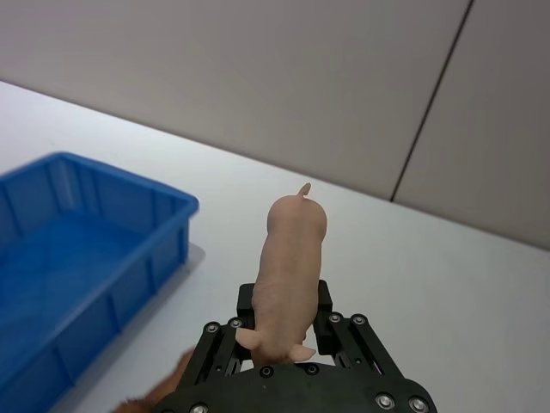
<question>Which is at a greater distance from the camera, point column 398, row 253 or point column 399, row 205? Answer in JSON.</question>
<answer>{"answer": "point column 399, row 205"}</answer>
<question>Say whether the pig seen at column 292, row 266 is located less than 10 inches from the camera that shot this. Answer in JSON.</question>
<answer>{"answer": true}</answer>
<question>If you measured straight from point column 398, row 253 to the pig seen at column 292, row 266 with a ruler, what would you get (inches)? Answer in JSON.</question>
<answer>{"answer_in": 12.0}</answer>
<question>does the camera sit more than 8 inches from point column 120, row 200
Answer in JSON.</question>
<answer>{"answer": true}</answer>
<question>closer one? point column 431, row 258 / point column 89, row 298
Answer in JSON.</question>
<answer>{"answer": "point column 89, row 298"}</answer>
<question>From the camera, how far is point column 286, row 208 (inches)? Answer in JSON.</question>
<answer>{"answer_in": 6.6}</answer>
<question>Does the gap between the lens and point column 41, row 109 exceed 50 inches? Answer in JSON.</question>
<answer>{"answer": false}</answer>
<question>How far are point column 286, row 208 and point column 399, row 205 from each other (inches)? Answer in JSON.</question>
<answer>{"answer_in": 15.6}</answer>
